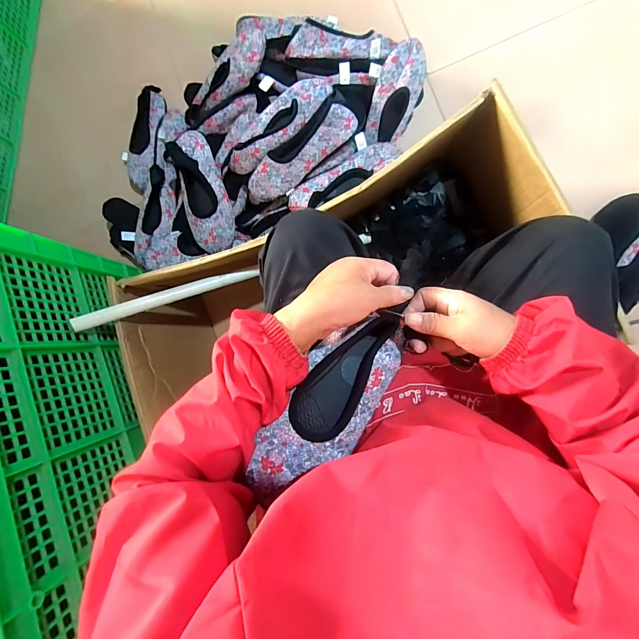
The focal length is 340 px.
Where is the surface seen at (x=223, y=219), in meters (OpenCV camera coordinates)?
(-0.214, -0.225, 0.755)

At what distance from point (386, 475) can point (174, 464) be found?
18.8cm

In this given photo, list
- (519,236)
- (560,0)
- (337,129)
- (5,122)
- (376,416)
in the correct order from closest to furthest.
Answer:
(376,416)
(519,236)
(337,129)
(560,0)
(5,122)

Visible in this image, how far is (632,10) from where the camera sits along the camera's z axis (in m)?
0.76

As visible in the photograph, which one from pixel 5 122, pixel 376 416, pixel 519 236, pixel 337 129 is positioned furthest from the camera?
pixel 5 122

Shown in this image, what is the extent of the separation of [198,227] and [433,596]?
2.470ft

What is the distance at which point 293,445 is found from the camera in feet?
1.15

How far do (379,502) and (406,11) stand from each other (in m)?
1.14

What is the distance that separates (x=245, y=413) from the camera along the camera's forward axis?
314 mm

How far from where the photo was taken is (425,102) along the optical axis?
83.7cm

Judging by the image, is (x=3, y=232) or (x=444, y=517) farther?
(x=3, y=232)

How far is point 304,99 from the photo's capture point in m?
0.68

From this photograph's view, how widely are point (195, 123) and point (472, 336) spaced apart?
0.81 meters

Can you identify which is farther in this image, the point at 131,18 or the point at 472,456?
the point at 131,18

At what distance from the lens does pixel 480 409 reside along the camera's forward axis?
0.40m

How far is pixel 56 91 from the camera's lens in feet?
3.30

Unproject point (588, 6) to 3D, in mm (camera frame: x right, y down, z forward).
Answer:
(627, -728, 786)

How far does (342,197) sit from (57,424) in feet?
1.79

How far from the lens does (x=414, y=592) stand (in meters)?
0.21

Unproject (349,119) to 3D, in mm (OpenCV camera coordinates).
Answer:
(62, -404, 683)

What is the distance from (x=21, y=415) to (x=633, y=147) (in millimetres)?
1310

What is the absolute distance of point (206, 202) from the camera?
0.75m

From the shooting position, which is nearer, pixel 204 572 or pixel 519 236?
pixel 204 572
